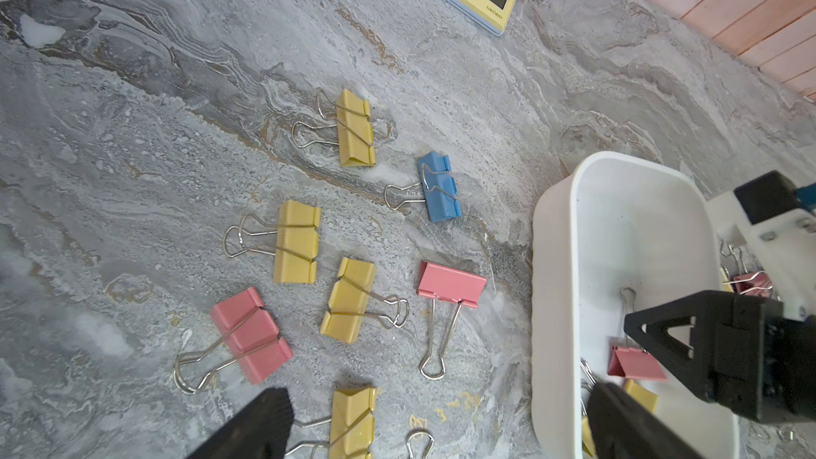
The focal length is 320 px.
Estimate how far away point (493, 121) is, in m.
0.298
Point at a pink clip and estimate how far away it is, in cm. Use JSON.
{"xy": [452, 285], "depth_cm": 24.3}
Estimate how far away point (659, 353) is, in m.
0.240
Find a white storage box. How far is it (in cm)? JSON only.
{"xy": [622, 226], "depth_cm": 32.9}
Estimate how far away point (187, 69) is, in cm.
21.7
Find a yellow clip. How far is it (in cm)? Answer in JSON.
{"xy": [348, 299], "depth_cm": 21.4}
